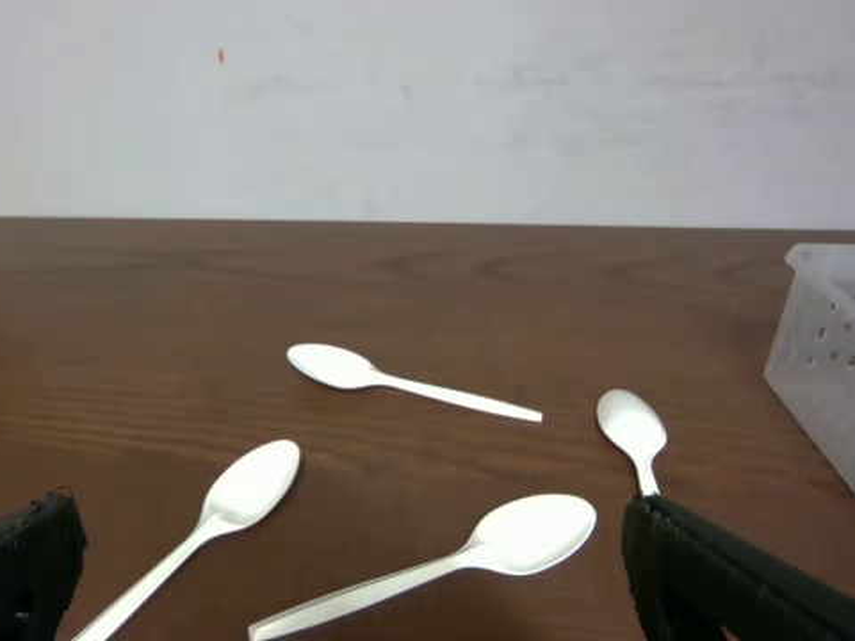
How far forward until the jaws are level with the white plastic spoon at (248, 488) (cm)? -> 16.3cm
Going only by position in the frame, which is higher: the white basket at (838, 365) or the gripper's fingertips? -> the white basket at (838, 365)
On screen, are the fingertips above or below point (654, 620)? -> above
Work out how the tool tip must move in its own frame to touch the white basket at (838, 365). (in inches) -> 10.2in to the right; 3.2in down; 7.5in forward
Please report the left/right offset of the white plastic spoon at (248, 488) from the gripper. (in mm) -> 51mm to the left
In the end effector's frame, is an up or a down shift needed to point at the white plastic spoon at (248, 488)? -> down
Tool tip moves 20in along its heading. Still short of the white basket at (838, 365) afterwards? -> nope
